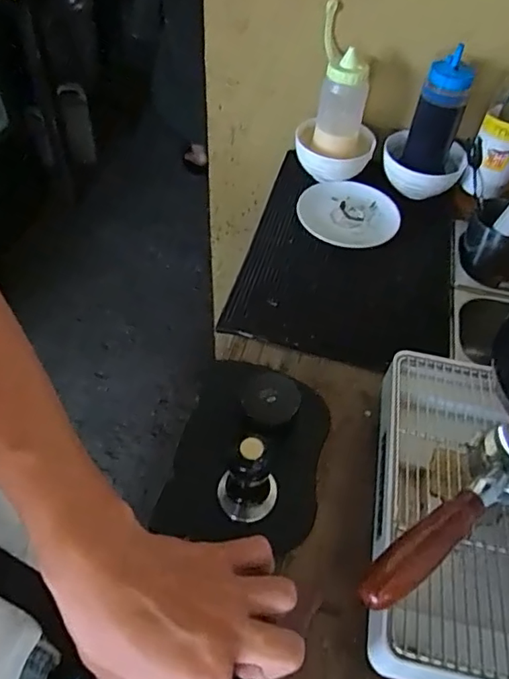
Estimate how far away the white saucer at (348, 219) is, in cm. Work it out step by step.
Opposite edges: (296, 214), (400, 214)
Actual span ≈ 15.9 cm
Span in pixels = 400 − 296 = 104 px
Focal length ≈ 540 px
Depth = focal length × actual span / span in pixels = 540 × 15.9 / 104 = 82.6 cm
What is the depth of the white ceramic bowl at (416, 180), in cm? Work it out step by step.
Opposite edges: (382, 164), (466, 164)
Actual span ≈ 13.7 cm
Span in pixels = 466 − 382 = 84 px
Depth = focal length × actual span / span in pixels = 540 × 13.7 / 84 = 88.1 cm
